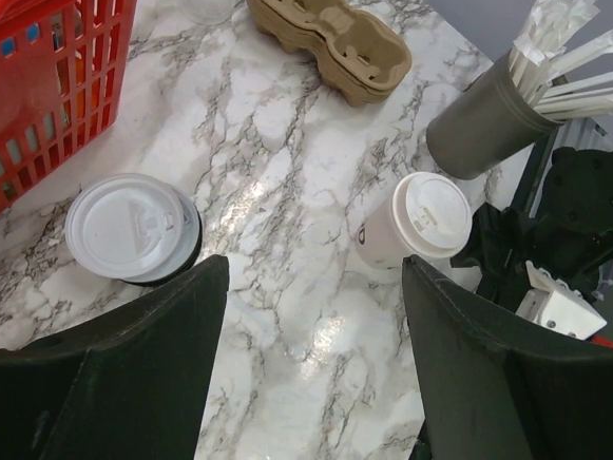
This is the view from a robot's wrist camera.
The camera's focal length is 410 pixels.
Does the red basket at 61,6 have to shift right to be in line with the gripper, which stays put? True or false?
true
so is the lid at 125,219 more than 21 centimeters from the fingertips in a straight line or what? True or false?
true
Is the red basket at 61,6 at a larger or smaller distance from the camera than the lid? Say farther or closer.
closer
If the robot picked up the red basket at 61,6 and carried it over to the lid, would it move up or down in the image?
down
